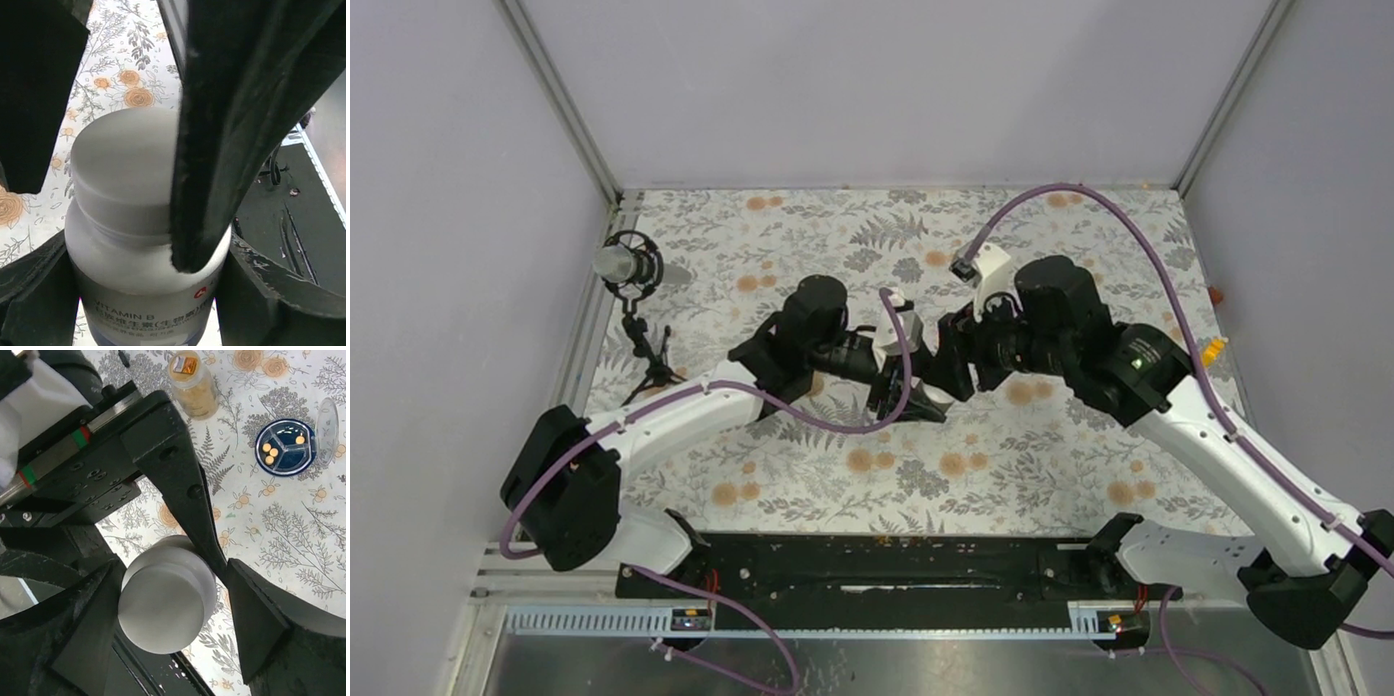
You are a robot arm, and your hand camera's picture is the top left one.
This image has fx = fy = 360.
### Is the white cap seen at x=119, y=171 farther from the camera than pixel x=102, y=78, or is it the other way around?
Looks like pixel x=102, y=78.

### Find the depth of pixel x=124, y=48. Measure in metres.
Around 0.532 m.

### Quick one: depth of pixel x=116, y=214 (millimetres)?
81 mm or so.

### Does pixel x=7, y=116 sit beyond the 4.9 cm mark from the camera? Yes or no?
yes

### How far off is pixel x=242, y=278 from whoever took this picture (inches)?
That's 3.8 in.

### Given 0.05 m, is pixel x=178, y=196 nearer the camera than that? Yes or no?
no

